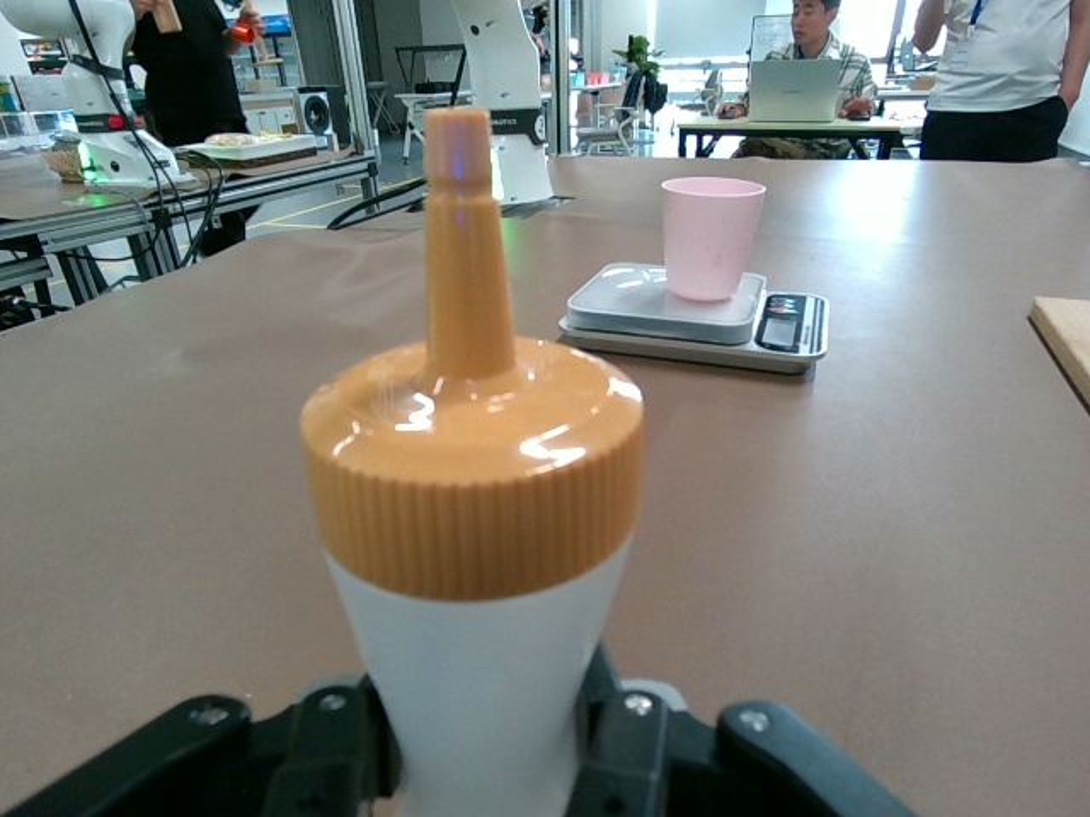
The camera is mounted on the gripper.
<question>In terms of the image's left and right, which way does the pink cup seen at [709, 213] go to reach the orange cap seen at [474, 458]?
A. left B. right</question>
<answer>A</answer>
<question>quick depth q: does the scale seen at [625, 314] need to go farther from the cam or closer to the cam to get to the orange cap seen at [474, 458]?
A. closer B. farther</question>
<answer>A</answer>
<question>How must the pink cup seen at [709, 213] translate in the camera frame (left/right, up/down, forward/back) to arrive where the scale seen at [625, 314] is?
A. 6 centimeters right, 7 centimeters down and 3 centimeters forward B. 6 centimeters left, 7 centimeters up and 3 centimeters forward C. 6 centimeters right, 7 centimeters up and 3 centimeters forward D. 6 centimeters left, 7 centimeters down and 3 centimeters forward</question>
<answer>D</answer>
